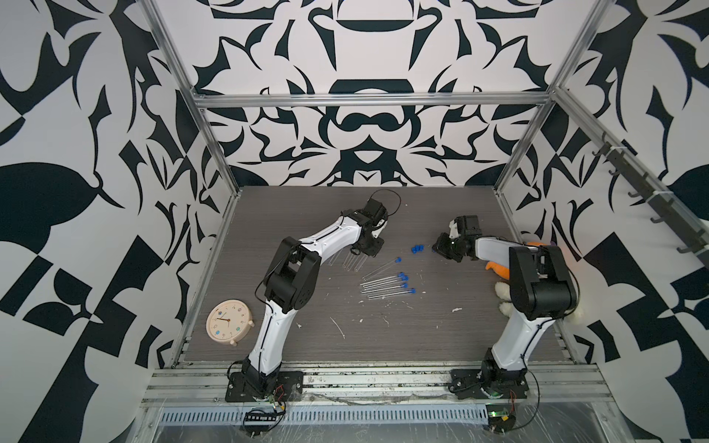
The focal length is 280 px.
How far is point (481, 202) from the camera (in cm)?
123.1
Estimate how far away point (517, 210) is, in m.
1.177
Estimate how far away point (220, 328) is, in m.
0.827
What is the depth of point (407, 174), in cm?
124.7
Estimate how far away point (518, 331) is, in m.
0.578
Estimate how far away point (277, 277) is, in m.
0.571
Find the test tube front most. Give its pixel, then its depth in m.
(412, 291), 0.923 m
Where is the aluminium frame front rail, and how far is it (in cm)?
(549, 383), 76.9 cm
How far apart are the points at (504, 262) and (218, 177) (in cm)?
109.7
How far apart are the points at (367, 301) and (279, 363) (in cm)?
33.4
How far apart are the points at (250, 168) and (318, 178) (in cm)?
29.8
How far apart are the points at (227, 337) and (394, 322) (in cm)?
49.6
